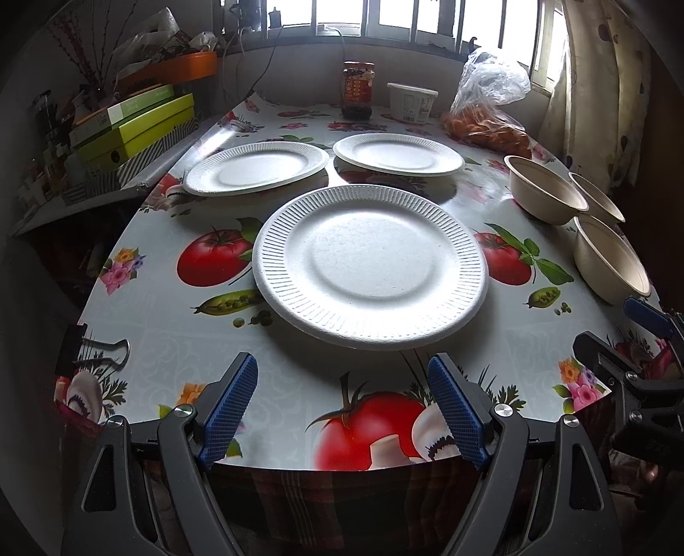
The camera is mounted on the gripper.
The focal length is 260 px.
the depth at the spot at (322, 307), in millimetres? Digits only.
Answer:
157
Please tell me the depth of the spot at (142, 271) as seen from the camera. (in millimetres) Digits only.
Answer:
183
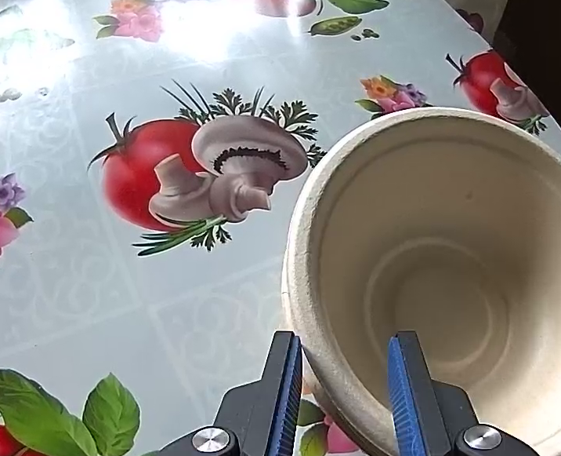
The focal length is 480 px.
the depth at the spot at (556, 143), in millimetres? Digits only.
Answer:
300
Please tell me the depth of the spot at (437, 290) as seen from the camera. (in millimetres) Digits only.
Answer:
185
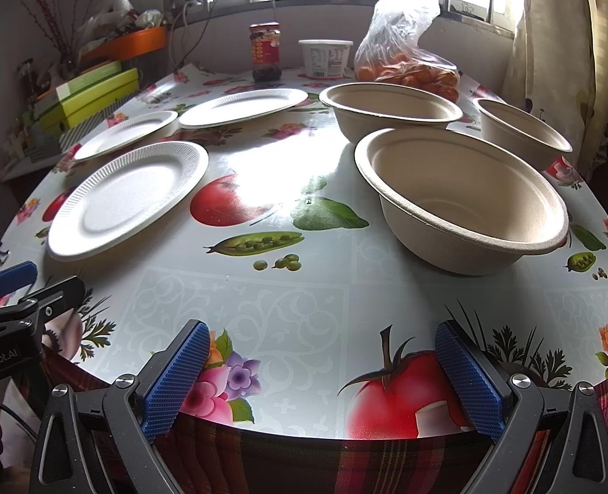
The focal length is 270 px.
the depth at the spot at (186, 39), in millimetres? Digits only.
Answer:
601
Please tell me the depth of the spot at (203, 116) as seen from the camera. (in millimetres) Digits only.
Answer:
334
